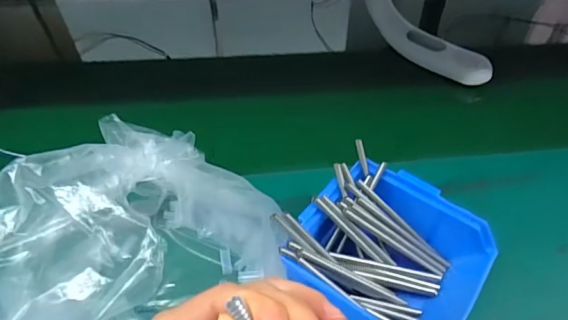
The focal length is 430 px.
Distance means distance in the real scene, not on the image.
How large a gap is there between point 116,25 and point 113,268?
5.387 feet

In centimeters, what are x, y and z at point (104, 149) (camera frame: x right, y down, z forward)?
(-12.7, -0.6, 33.2)

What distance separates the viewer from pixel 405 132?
124.9 cm

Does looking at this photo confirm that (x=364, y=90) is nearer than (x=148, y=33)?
Yes

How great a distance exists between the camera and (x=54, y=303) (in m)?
0.276

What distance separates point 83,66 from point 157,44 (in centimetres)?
28.8

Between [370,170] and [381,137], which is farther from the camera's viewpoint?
[381,137]

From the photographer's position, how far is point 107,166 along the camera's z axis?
31.8cm

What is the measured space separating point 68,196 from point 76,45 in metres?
1.656

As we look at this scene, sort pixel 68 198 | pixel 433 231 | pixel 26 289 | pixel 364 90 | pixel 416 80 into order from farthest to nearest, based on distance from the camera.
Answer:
pixel 364 90
pixel 416 80
pixel 433 231
pixel 26 289
pixel 68 198

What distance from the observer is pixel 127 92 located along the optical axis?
176.7 cm

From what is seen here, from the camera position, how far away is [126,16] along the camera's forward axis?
174.2cm

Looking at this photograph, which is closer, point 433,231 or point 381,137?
point 433,231

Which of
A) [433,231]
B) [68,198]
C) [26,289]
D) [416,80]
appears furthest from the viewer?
[416,80]

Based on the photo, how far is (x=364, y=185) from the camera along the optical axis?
13.65 inches

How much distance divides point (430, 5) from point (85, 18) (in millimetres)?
1219

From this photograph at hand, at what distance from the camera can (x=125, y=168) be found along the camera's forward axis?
330 millimetres

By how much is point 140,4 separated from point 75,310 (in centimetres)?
164.8

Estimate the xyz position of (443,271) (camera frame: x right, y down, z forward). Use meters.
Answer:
(0.139, 0.096, 0.353)

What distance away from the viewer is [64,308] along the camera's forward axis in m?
0.275

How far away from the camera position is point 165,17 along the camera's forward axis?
5.848ft

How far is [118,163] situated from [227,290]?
18.7 centimetres

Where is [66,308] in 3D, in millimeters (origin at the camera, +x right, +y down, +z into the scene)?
(-130, 91, 275)
